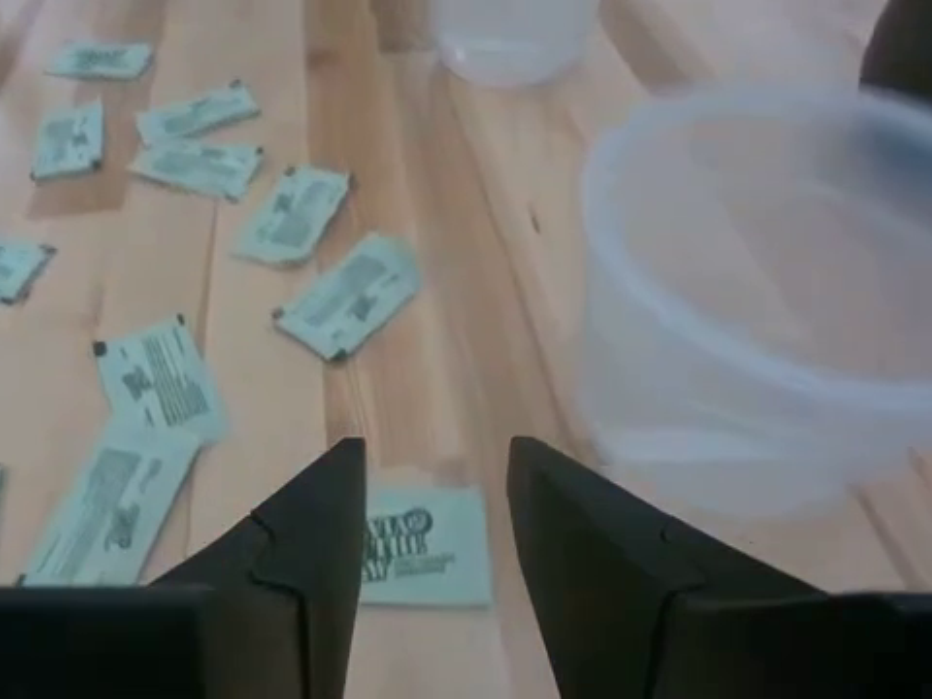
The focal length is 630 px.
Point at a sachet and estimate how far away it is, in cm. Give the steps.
Position in the image: (416, 544)
Opposite edges: (425, 606), (433, 486)
Size in pixels = sqrt((433 - 425)**2 + (606 - 486)**2) = 120 px
Physical size ~ 3.6 cm
Distance from the camera = focal length * physical size / size in pixels = 630 * 3.6 / 120 = 18.9 cm
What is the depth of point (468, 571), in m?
0.181
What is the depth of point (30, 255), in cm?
27.5
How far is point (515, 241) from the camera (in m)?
0.263
